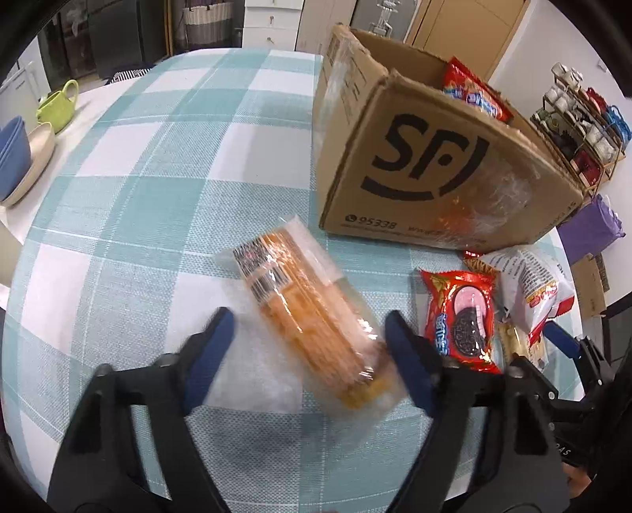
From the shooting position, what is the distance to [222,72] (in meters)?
0.32

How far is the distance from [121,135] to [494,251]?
18.15 inches

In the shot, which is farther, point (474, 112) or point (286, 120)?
point (286, 120)

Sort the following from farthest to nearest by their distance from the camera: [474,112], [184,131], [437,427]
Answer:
[184,131]
[474,112]
[437,427]

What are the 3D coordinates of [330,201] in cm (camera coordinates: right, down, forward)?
(1.3, -3.0, 15.9)

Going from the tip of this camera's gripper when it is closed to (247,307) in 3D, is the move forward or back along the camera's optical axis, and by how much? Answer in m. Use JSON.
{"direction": "forward", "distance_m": 0.031}

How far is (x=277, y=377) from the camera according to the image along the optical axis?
0.467 feet

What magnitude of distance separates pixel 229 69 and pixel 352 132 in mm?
366

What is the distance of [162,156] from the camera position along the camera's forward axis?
0.21m

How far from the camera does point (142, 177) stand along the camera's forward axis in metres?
0.19

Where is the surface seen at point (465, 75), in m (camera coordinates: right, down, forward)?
(0.183, -0.201, 0.187)

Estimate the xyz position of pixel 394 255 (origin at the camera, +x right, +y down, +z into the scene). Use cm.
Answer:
(7.1, 0.8, 19.8)

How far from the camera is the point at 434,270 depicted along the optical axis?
198 millimetres

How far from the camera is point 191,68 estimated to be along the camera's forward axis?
1.050 feet

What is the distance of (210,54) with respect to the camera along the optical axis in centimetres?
36.2

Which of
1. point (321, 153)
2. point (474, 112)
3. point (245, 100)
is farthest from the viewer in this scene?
point (245, 100)

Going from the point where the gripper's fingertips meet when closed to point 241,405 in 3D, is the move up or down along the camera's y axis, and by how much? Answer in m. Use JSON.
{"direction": "down", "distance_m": 0.068}

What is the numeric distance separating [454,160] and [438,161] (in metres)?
0.01

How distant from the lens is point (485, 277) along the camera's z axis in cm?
18.0

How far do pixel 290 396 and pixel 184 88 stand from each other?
415mm

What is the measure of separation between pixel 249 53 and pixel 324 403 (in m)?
0.57

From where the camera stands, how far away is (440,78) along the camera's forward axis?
0.20 metres

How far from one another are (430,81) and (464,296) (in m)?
0.24

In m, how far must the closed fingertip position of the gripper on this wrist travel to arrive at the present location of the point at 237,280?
0.07

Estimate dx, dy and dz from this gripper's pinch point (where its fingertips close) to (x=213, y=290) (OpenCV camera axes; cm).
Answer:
(-6.9, -0.3, 3.1)

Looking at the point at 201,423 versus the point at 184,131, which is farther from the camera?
the point at 184,131

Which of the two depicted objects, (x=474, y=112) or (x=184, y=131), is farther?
(x=184, y=131)
